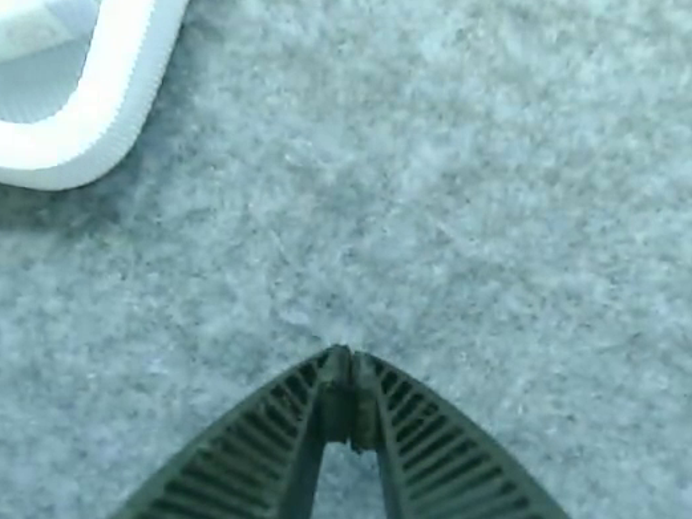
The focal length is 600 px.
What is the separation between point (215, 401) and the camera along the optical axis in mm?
146

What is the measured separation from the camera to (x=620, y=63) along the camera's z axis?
0.468ft

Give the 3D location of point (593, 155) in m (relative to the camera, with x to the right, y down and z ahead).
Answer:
(0.060, -0.025, 0.141)

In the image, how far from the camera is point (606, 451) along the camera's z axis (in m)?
0.135

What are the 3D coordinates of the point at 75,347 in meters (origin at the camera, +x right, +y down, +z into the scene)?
(-0.065, 0.021, 0.151)

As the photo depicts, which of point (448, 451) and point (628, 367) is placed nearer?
point (448, 451)

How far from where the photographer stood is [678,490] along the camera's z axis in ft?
0.433

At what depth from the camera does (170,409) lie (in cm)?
14.7

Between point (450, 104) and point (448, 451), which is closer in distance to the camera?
point (448, 451)

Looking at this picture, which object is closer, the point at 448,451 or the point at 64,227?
the point at 448,451

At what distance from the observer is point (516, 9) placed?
0.147 m

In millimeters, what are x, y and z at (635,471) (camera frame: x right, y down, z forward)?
(66, 49, 133)

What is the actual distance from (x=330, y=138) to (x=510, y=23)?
5.4 cm

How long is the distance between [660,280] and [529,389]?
41 mm

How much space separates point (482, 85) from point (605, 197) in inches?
1.59

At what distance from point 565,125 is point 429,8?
0.045m

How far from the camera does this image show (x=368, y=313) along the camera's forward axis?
0.144 m

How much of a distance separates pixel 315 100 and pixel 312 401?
0.077 meters

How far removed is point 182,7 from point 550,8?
9.1cm

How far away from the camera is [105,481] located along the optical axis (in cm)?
14.7

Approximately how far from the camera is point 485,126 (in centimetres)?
14.5
